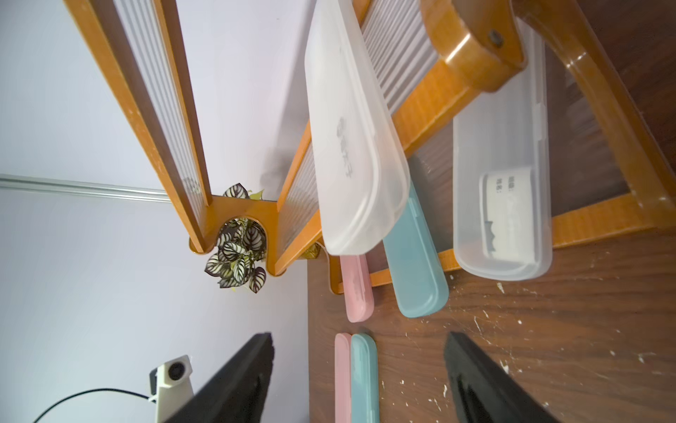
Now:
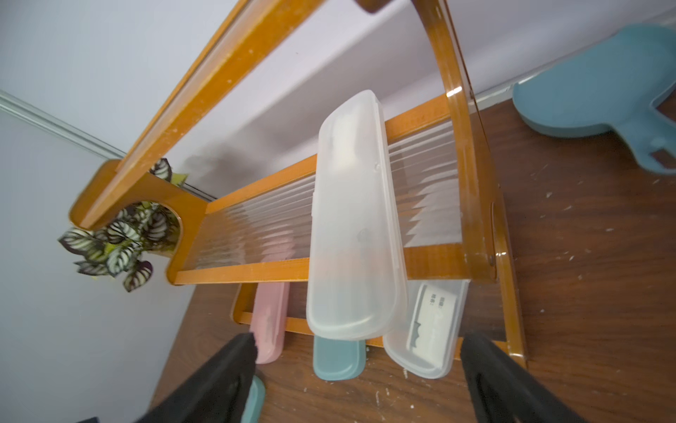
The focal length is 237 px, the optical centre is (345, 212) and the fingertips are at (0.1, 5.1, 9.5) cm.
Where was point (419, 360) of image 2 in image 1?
[504, 263]
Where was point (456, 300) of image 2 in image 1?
[531, 171]
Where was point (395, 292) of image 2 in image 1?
[373, 162]
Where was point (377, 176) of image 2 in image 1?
[342, 57]
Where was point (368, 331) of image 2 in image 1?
[364, 218]
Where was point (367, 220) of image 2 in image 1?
[341, 108]
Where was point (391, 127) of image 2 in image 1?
[360, 4]
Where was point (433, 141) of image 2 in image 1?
out of view
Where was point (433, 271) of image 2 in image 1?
[427, 115]
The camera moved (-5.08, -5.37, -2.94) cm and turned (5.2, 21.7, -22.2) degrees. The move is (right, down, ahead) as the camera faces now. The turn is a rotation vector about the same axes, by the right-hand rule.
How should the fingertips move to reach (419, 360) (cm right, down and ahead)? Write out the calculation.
Same point in image 1: (504, 263)
Lens distortion: small
Corrected for the turn = (504, 263) rotated by (-5.2, -21.7, 22.2) degrees = (371, 312)
Parallax in x = 371 - 419 = -48 px
Pixels from centre = 371 - 345 = 26 px
Depth = (focal length × move right - pixels from centre × move ahead) / parallax = (237 × (-5.08) - 26 × (-2.94)) / (-48) = (-1203.96 - (-76.44)) / (-48) = -1127.52 / (-48) = 23.5 cm
Right of the camera ≈ 7.3 cm
Down from the camera ≈ 13.7 cm
Offset = (right, down, depth) - fingertips = (7.3, 13.7, 23.5) - (0.1, 5.1, 9.5) = (7.2, 8.6, 14.0) cm
Would closing now pinch that exact spot? no
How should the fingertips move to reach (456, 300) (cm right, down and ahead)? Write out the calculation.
Same point in image 1: (531, 171)
Lens distortion: small, but non-square pixels can throw off triangulation
Depth ≈ 23.4 cm
Right of the camera ≈ 10.9 cm
Down from the camera ≈ 8.1 cm
Offset = (right, down, depth) - fingertips = (10.9, 8.1, 23.4) - (0.1, 5.1, 9.5) = (10.8, 3.0, 13.9) cm
Would closing now pinch that exact spot? no
